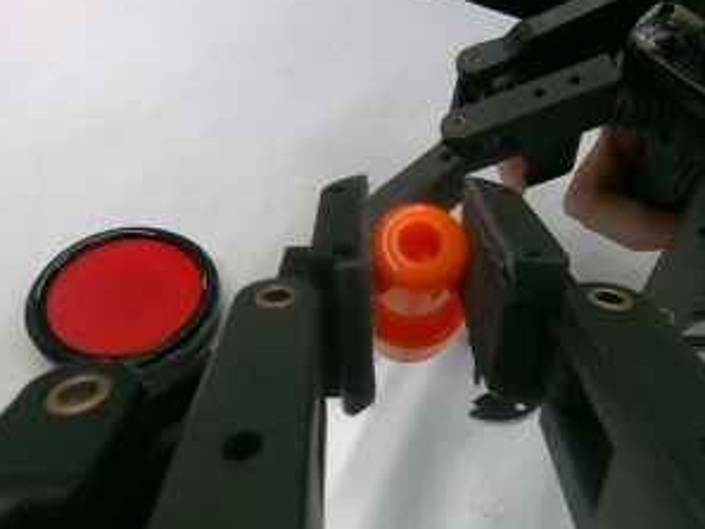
In this picture, how far from the camera is point (252, 74) (m)?
Answer:
0.329 meters
In this picture, how far from the camera is point (513, 224) (m)?
Answer:
0.093 meters
In this picture, how far from the camera is point (618, 423) (m)?
Answer:
0.060 meters
In this picture, how far from the camera is point (319, 155) (m)?
Answer:
0.286 meters
In this picture, how far from the camera is point (354, 238) (m)?
Answer:
0.089 meters
In this picture, how far from the camera is point (530, 262) (m)?
Answer:
0.082 meters
How far from the camera would you say point (594, 55) is (m)?
Answer:
0.151 meters
